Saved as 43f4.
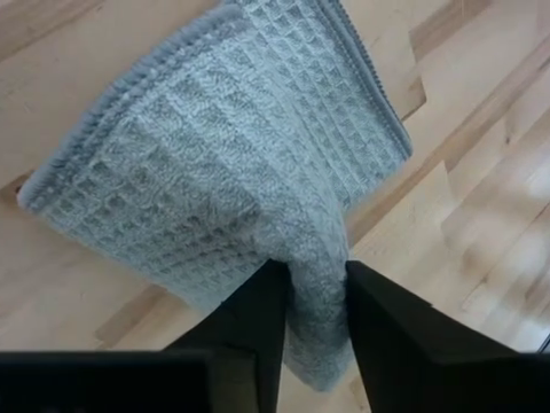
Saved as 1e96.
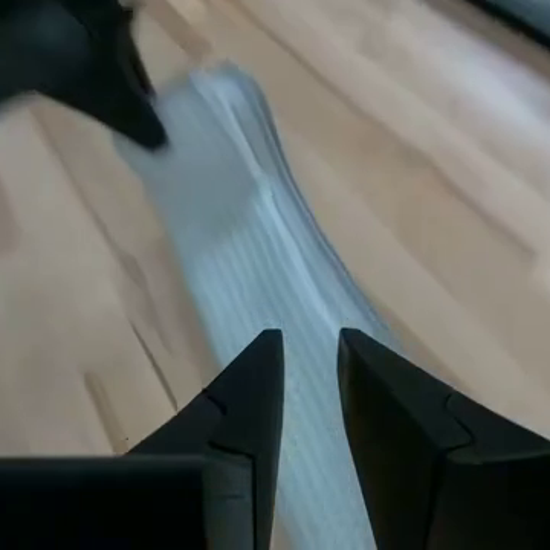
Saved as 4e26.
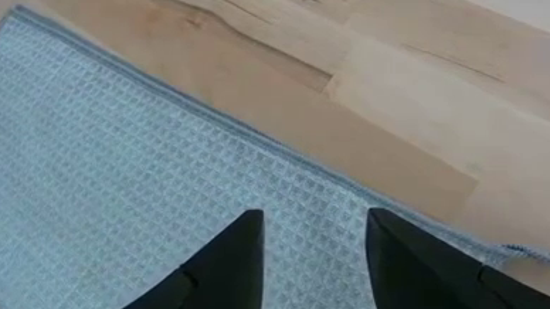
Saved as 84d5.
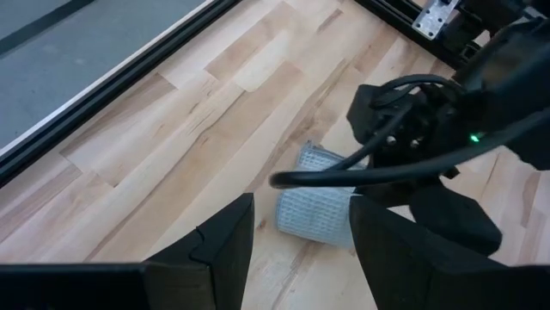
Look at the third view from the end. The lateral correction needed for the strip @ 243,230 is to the left.
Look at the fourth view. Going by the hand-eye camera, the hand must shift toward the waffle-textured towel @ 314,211 down.
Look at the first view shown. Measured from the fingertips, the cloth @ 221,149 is 0.046 m away.
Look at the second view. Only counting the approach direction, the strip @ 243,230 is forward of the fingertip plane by 0.238 m.
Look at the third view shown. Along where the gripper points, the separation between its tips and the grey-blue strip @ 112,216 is 0.152 m.
